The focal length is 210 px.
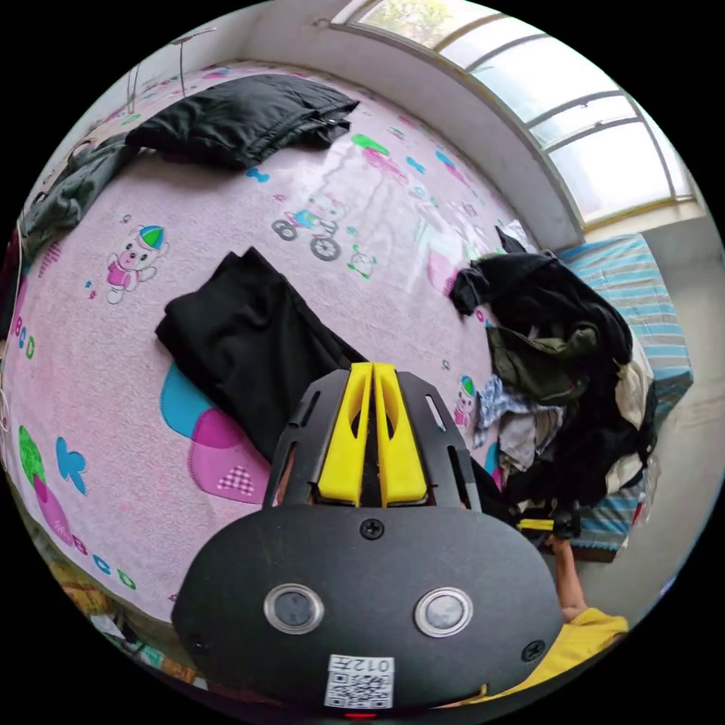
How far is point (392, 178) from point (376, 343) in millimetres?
546

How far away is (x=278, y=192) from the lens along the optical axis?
1.050 feet

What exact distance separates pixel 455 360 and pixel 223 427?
491 mm

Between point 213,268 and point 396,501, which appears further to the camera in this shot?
point 213,268

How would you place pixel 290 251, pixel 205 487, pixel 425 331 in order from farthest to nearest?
1. pixel 425 331
2. pixel 290 251
3. pixel 205 487

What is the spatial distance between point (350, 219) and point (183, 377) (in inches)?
17.13

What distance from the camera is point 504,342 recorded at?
0.587m

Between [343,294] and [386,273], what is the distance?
4.63 inches

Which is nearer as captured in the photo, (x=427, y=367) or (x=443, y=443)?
(x=443, y=443)

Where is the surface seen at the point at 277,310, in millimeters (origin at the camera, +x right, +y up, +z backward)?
(-127, 82, -277)

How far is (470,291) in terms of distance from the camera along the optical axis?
523 millimetres

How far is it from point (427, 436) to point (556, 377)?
679 mm

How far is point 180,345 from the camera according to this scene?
20.9 centimetres

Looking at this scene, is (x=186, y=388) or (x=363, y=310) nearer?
(x=186, y=388)

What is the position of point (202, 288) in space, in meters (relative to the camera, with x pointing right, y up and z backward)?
(-0.237, 0.113, -0.236)

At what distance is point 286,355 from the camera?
0.272m

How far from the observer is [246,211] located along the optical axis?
0.944ft

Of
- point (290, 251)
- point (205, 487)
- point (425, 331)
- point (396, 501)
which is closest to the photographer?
point (396, 501)

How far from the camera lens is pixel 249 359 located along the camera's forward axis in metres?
0.255

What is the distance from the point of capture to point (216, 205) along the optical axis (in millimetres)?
258

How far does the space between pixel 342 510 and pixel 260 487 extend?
0.965 ft

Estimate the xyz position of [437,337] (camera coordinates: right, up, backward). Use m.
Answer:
(0.161, 0.071, -0.471)

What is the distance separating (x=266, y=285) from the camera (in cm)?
27.1
